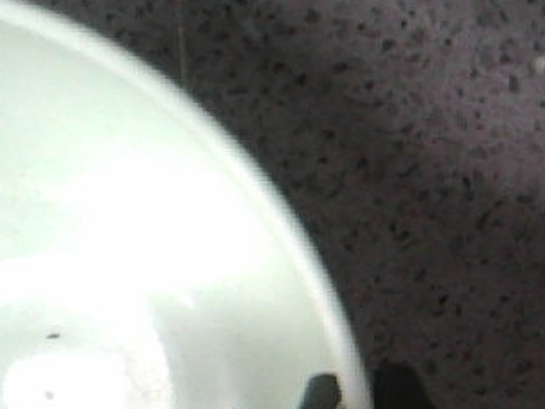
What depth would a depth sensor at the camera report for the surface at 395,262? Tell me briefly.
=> The depth is 15.5 centimeters.
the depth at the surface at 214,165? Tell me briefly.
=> Roughly 13.2 centimeters.
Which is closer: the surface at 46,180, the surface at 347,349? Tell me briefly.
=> The surface at 347,349 is in front.
